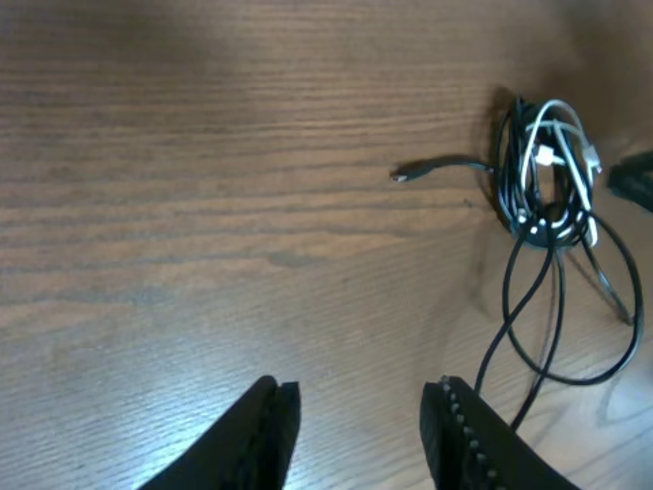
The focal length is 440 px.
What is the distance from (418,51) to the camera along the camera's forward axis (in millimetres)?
333

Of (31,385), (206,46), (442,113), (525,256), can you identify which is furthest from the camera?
(525,256)

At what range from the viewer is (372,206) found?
1.026 feet

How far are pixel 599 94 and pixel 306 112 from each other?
317 mm

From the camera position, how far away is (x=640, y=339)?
421mm

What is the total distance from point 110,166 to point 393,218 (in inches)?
7.16

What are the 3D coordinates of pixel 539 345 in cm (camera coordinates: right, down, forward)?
(18.7, 8.8, 37.2)

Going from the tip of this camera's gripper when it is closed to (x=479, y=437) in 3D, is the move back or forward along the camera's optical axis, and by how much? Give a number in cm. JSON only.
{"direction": "back", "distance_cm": 2.9}

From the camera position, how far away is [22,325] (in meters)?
0.23

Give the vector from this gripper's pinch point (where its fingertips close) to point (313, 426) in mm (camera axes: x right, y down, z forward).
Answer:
(-15, 85, 195)

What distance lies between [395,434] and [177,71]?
0.28m

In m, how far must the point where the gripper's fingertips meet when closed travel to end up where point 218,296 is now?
0.19

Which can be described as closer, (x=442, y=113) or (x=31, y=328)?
(x=31, y=328)

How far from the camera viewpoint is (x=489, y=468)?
0.193ft

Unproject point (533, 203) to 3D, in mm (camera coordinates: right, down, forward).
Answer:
(174, -35, 356)

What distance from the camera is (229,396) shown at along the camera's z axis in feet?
0.89

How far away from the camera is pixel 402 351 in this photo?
0.32 metres

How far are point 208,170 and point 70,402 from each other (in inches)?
5.67

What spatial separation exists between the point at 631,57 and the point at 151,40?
0.47 metres

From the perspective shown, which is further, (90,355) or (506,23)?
(506,23)

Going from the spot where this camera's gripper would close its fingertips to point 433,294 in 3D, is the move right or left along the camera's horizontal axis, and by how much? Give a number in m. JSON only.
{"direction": "right", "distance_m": 0.075}

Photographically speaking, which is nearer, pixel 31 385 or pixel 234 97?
pixel 31 385

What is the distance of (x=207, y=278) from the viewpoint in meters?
0.27

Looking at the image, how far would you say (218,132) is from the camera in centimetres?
27.3

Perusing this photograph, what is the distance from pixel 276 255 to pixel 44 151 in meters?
0.14

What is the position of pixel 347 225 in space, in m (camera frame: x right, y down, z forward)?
(0.015, -0.014, 0.304)

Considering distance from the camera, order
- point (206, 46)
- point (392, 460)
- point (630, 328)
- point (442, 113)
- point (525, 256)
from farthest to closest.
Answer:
point (630, 328) > point (525, 256) > point (442, 113) > point (392, 460) > point (206, 46)
